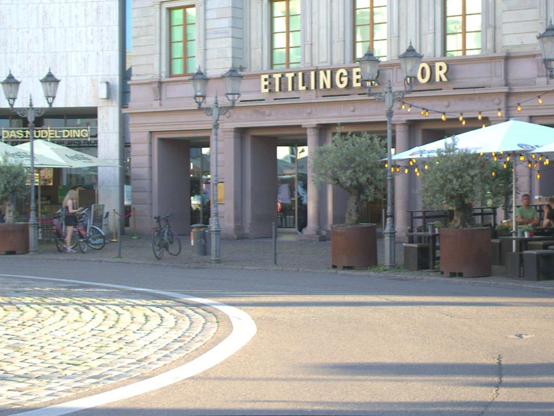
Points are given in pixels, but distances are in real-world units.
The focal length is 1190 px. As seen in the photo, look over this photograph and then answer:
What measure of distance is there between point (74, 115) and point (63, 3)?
15.4 feet

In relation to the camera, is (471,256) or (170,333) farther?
(471,256)

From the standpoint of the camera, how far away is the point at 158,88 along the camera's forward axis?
123ft

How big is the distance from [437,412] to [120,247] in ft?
79.1

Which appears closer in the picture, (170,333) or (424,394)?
(424,394)

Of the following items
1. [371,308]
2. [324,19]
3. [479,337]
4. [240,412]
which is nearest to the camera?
[240,412]

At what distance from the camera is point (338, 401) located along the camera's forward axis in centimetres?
848

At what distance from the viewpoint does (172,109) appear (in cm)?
3693

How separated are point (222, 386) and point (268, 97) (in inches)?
1032

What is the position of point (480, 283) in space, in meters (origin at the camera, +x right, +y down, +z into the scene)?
(3.60, 1.32, 21.00)

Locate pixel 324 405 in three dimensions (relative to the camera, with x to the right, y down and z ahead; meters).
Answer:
(0.33, 1.36, 8.26)

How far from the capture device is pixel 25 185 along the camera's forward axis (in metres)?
29.3

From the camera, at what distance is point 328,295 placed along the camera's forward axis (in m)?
17.2

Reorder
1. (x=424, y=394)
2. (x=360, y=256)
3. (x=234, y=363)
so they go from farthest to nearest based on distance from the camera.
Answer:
1. (x=360, y=256)
2. (x=234, y=363)
3. (x=424, y=394)

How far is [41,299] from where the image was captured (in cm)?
1619

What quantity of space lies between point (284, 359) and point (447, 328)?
308 centimetres

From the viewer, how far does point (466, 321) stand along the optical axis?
13.5 metres

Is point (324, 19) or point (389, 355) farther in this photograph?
point (324, 19)

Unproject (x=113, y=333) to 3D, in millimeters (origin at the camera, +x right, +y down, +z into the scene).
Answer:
(-1668, 1270, 12098)

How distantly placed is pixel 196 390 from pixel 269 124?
26.3 m

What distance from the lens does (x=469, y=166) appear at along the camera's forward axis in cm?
2170

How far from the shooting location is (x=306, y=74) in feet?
112

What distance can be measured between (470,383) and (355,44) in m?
25.3
